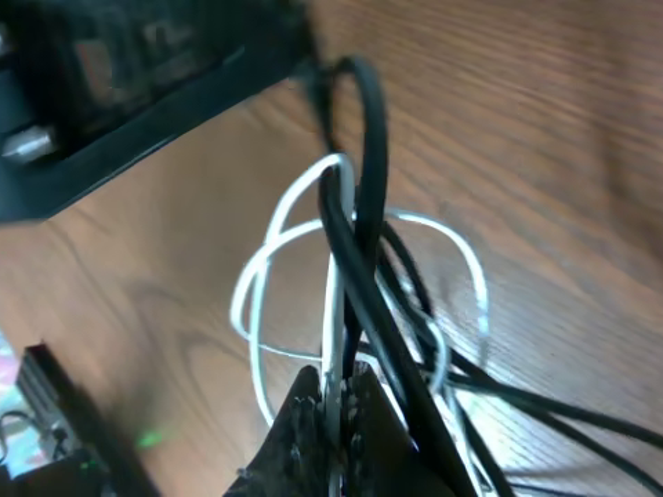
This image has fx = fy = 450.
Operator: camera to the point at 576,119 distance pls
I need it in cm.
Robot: Somewhere near 24.7 centimetres.
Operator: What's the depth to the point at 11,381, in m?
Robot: 0.998 metres from the camera.
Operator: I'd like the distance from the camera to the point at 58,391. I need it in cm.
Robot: I'd say 52.9 centimetres.
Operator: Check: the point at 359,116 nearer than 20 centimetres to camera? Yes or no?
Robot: no
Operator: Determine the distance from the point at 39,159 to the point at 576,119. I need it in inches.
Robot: Somewhere around 10.0 inches.
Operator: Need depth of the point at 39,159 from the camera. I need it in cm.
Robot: I'd say 10.0 centimetres.
